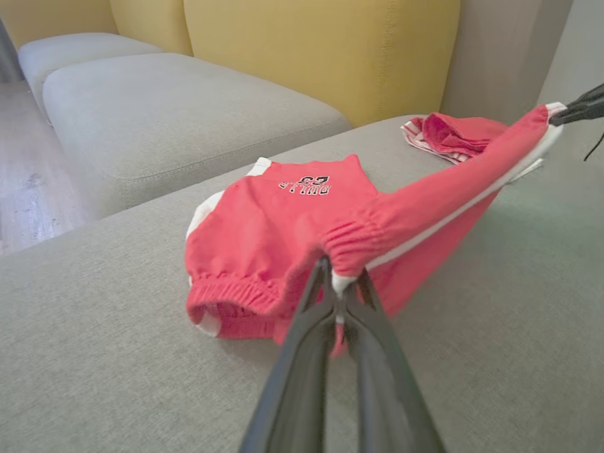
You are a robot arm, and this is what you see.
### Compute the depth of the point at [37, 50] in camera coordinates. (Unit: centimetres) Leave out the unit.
162.4

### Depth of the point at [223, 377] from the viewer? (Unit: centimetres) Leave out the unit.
20.1

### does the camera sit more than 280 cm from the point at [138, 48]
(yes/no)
No

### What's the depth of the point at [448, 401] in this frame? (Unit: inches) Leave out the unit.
7.2

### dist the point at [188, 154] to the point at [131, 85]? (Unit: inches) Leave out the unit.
18.1

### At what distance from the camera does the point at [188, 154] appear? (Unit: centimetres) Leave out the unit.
58.2

